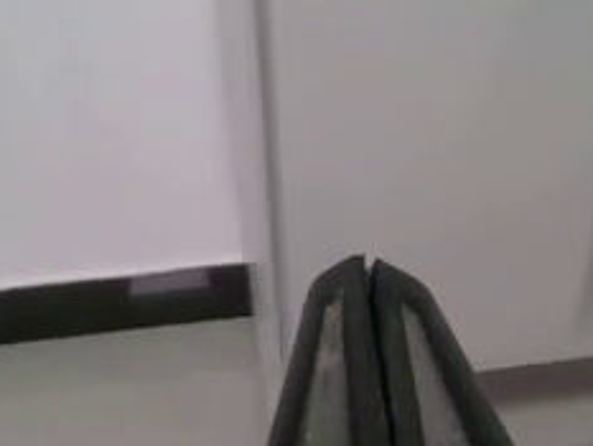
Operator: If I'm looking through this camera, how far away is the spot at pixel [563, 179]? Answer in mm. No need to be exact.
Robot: 499 mm
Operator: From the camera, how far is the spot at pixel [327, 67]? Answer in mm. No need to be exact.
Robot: 434 mm
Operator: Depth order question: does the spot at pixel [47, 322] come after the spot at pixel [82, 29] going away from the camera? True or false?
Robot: True
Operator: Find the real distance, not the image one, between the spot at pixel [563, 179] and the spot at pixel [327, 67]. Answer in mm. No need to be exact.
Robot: 166 mm
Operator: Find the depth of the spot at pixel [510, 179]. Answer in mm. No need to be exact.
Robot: 492 mm
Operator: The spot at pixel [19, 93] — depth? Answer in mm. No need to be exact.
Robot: 649 mm
